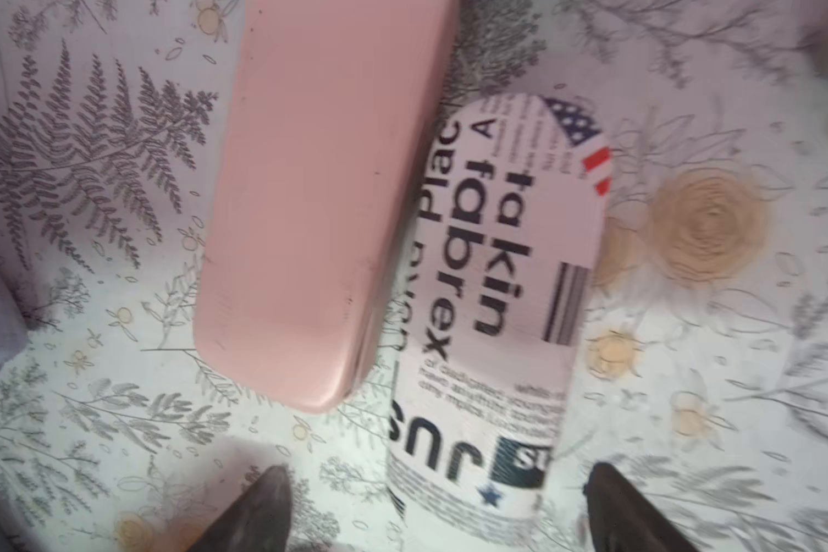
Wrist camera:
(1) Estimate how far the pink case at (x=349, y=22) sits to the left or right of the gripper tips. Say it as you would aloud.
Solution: Left: twenty-nine millimetres
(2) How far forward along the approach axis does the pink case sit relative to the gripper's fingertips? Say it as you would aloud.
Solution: Seventy-eight millimetres
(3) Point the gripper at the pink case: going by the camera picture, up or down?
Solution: Up
